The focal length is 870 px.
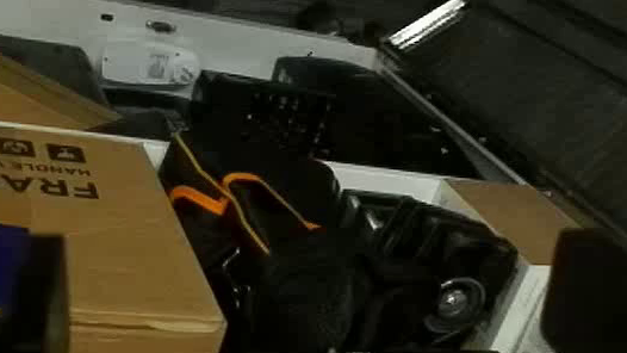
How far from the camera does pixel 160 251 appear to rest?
24.24 inches

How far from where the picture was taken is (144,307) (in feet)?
1.833

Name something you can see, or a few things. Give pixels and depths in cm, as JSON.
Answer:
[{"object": "carton", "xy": [116, 254], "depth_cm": 59.6}]

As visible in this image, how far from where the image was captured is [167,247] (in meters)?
0.624

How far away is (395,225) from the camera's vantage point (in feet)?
2.315
